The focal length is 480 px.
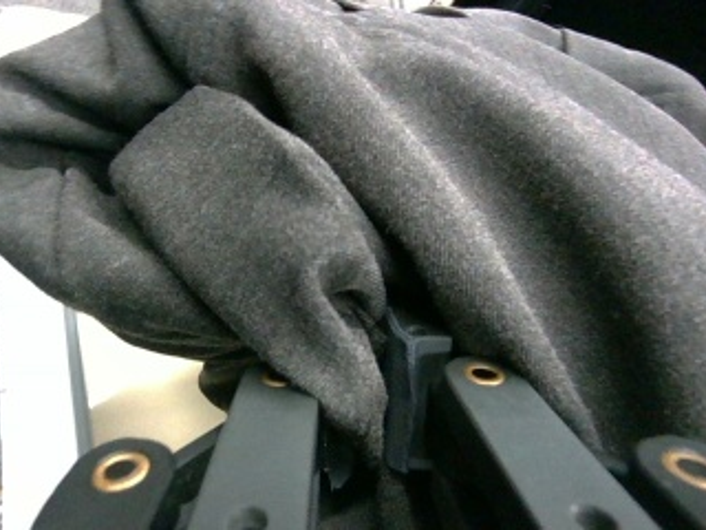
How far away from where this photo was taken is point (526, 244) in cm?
8.3

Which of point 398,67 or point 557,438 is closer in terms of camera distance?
point 557,438

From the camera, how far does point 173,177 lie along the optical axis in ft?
0.250

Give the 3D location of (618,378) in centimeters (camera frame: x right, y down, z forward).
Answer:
(4.3, 1.8, 8.1)

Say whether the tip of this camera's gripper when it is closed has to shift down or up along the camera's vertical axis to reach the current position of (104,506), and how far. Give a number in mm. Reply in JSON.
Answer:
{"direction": "down", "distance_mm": 19}

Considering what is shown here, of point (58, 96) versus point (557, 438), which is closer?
point (557, 438)

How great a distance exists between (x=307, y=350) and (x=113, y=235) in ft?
0.127

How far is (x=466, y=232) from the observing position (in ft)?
0.244

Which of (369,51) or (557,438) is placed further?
(369,51)

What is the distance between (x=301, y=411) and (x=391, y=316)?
0.077 ft

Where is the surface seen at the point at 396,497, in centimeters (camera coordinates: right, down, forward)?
(0.7, 4.0, 8.2)

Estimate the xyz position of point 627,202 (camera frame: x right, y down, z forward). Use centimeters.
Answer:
(4.3, -1.0, 7.9)

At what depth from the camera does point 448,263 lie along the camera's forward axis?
0.074 m

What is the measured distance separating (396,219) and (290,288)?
0.020 metres

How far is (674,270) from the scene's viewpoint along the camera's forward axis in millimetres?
77

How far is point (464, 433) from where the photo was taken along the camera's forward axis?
2.64 inches

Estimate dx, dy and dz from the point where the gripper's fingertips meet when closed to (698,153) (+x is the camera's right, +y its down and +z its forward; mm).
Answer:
(78, -33, 0)

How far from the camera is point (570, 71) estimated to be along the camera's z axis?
0.355ft

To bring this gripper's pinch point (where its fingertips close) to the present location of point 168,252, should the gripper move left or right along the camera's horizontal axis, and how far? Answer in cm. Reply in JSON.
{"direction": "left", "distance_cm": 3.0}

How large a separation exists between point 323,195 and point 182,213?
0.076ft

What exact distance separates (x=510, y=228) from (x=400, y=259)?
0.065 ft

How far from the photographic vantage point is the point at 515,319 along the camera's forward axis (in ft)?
0.241

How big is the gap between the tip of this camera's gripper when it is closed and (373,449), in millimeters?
43

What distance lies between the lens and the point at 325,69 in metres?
0.076

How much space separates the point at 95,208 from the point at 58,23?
17.44 inches
